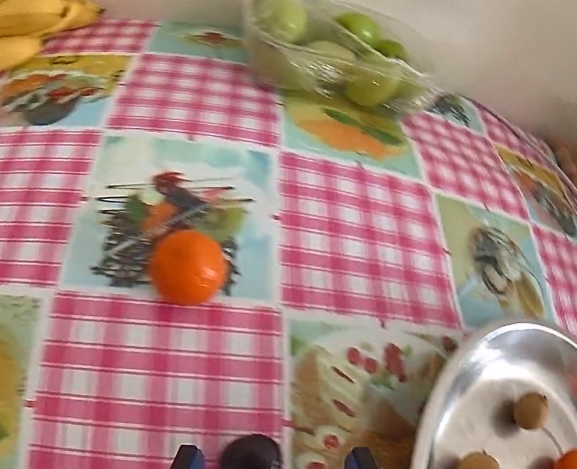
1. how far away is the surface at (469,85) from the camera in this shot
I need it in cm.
I'd estimate 45.7cm.
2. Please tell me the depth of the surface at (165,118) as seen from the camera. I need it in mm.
283mm.
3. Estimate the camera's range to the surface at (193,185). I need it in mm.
254mm or so.
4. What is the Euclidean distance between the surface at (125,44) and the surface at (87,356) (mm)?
They're about 303mm apart.
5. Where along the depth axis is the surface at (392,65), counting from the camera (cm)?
I'd say 33.0cm.
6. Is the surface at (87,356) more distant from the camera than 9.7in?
No.
